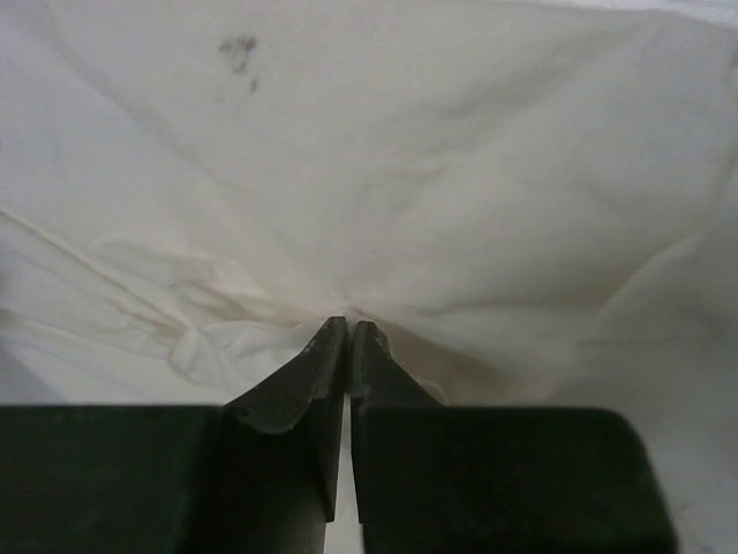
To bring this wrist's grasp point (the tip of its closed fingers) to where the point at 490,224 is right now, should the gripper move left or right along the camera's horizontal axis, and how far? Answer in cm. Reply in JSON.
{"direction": "right", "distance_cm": 4.0}

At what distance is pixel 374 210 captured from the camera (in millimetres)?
142

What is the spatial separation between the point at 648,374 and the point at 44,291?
1.030ft

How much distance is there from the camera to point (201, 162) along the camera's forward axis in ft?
0.592

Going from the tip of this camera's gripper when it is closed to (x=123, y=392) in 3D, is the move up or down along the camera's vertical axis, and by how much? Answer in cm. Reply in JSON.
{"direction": "down", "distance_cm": 4.3}

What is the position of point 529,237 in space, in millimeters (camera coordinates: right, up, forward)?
(43, 12, 120)

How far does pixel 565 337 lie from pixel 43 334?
308 mm

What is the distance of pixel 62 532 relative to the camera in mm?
29

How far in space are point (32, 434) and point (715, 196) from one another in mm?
127

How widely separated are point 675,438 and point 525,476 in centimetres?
11.2

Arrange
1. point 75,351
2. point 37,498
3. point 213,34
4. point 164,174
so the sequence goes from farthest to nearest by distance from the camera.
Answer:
point 75,351
point 164,174
point 213,34
point 37,498

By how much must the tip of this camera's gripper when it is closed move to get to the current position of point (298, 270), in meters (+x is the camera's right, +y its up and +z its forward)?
(-0.020, 0.021, 0.016)

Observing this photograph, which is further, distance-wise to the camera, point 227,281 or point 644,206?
point 227,281

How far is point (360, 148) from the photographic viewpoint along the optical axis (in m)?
0.141

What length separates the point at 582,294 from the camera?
0.120m

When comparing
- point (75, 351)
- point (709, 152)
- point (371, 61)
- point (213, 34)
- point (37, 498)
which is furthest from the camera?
point (75, 351)

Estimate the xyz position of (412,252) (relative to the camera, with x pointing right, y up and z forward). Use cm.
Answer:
(1.3, 1.0, 13.8)

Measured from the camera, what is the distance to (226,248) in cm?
18.3

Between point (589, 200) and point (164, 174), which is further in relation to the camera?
point (164, 174)

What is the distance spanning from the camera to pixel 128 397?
243 millimetres

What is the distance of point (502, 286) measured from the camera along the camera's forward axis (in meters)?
0.128

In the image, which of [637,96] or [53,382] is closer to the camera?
[637,96]

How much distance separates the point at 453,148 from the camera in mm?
127

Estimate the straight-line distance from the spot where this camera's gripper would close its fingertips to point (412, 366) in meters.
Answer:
0.023

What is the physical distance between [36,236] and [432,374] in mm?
254

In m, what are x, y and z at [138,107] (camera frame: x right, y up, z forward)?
(-0.100, 0.076, 0.194)

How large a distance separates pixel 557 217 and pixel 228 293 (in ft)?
0.420
